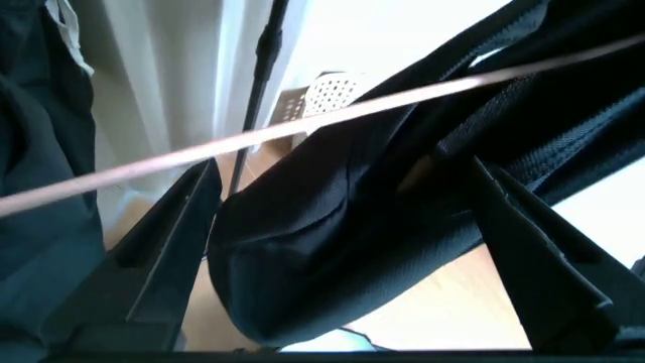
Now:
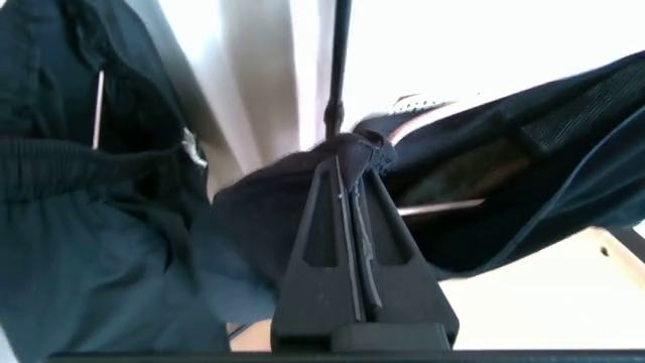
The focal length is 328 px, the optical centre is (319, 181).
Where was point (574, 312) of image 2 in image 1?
[451, 289]
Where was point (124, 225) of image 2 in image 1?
out of view
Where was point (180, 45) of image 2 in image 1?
out of view
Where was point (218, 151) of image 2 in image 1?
[108, 78]
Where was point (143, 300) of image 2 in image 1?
out of view
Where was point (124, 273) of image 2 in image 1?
out of view
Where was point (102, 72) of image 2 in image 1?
out of view
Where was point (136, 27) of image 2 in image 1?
out of view
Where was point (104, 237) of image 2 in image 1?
out of view
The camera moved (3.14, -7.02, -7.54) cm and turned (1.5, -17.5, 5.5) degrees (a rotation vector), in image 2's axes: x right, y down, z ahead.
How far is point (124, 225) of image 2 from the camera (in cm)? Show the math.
In image 1: out of view, so can't triangulate
Depth ≈ 29.2 cm
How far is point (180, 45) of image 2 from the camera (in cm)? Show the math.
In image 1: out of view, so can't triangulate
Depth ≈ 46.1 cm
